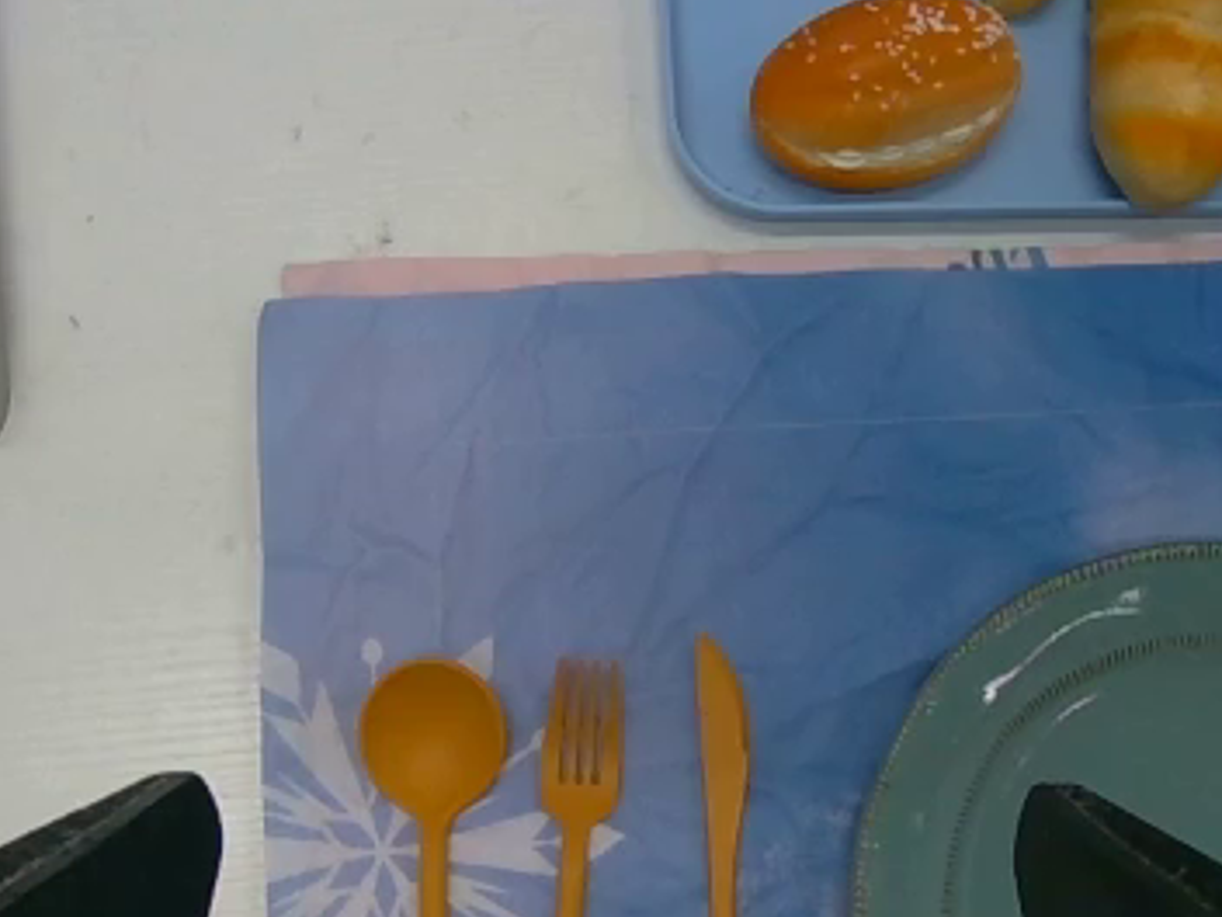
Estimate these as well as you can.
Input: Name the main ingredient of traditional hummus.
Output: Chickpeas
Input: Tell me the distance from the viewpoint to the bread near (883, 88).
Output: About 39.0 cm
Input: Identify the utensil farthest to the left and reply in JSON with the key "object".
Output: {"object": "spoon"}
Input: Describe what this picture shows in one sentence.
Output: A spoon, fork and knife in orange lie beside a green plate on a blue snowflake placemat, with bread on a blue tray above and dark gripper fingers at the bottom edges.
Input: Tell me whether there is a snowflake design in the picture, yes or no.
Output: Yes, there is.
